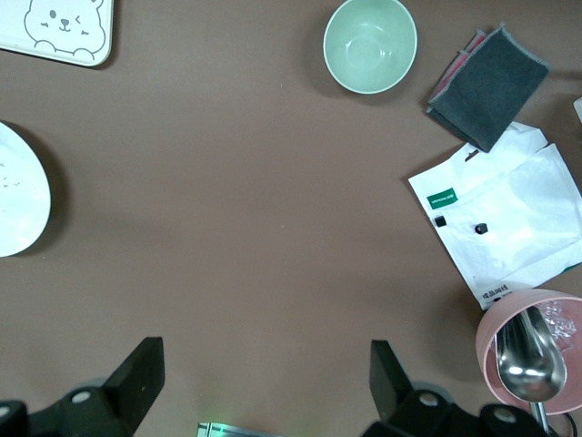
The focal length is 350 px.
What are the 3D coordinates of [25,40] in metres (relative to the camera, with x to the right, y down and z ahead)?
(-0.388, -0.259, 0.505)

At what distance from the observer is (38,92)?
52.7 cm

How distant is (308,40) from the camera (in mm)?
497

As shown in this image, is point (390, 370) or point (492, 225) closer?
point (390, 370)

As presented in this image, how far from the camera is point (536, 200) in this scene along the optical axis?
0.535 m

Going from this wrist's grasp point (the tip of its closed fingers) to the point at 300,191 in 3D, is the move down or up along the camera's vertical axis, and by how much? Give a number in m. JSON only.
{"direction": "up", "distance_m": 0.104}

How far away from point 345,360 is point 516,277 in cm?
31.7

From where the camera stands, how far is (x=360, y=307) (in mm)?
596

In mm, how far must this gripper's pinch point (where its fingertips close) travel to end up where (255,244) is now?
415

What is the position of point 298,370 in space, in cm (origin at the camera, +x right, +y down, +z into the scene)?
(1.0, 27.2, 63.2)

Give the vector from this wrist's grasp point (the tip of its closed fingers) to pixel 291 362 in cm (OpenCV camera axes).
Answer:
(0.7, 19.6, 46.4)

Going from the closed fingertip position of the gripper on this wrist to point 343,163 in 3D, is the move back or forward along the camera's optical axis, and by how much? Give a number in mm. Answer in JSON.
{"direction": "forward", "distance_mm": 374}

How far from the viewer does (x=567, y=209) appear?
53.6 cm

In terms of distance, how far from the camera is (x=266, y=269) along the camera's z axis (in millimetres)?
585

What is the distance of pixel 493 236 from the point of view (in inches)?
21.69

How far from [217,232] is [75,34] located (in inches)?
13.81

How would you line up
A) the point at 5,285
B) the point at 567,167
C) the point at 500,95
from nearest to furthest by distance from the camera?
the point at 500,95 → the point at 567,167 → the point at 5,285

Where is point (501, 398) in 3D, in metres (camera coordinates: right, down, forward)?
(0.321, 0.275, 0.537)

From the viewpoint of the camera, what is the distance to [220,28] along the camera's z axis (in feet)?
1.630

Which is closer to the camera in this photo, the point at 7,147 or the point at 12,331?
the point at 7,147

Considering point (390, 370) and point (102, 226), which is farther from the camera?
point (102, 226)

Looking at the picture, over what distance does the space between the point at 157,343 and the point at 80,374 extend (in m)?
0.652

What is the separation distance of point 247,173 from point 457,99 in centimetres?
32.1

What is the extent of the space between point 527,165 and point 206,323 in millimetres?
575

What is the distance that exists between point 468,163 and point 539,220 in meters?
0.149

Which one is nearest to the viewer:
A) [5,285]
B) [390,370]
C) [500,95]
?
[390,370]

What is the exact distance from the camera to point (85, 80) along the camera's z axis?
1.707ft
